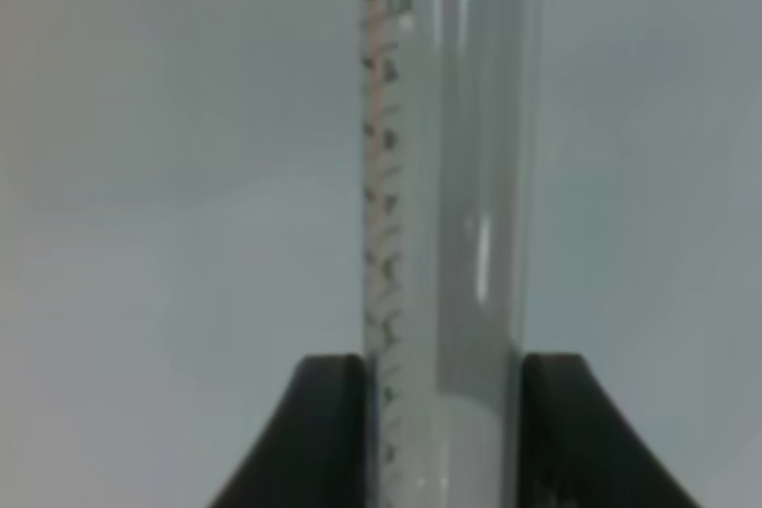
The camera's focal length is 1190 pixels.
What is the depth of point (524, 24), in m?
0.278
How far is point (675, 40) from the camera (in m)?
0.278
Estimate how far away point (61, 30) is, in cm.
27.7
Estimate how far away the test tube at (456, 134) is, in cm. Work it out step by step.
Physical span ~ 3.8 cm
Endpoints: (366, 134), (528, 134)
Span in pixels = 528 - 366 = 162 px
Distance from the camera = focal length * physical span / span in pixels = 1190 * 3.8 / 162 = 27.9 cm
